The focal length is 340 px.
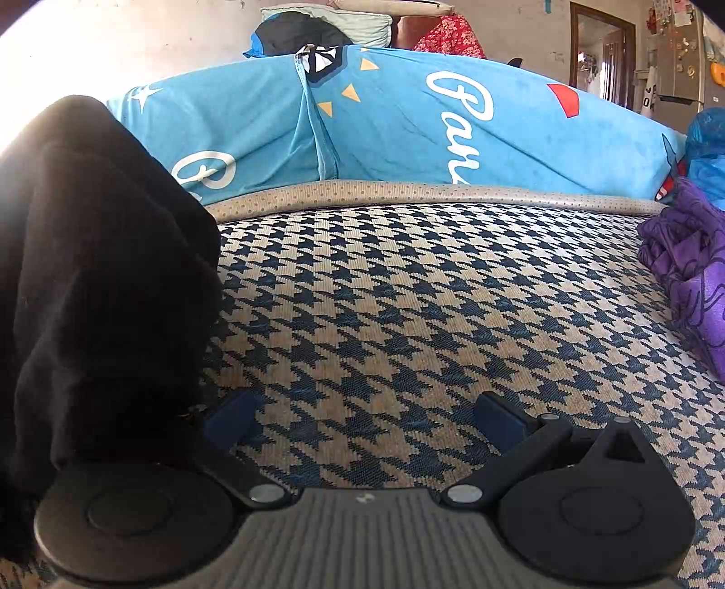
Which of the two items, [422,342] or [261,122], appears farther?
[261,122]

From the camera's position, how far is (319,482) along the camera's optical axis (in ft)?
0.40

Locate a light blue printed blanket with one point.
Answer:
(408, 123)

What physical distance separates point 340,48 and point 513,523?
41.2 centimetres

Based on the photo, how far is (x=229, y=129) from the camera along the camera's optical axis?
11.69 inches

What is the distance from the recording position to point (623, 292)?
0.22m

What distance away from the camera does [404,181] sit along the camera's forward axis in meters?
0.34

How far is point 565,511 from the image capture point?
45 millimetres

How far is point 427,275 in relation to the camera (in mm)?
230

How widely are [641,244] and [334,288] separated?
1.009 ft

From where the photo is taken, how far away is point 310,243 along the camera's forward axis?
0.26 meters

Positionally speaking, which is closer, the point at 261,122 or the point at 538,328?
the point at 538,328

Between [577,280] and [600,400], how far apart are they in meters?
0.12

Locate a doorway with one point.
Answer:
(598, 55)

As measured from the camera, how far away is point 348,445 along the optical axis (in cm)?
13.5

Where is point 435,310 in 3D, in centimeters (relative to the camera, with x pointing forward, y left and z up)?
(20.2, -4.3, 0.2)

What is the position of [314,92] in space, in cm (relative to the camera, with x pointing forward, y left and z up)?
(28.9, 5.1, 22.7)

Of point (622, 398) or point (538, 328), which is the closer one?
point (622, 398)

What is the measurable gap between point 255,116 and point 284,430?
1.019 feet

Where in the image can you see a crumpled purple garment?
(689,281)
